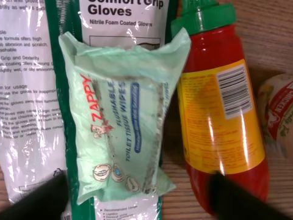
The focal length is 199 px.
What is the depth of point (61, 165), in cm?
15.7
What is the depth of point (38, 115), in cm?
14.0
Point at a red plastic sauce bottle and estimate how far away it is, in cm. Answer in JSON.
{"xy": [223, 116], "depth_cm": 12.4}
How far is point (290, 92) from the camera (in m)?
0.145
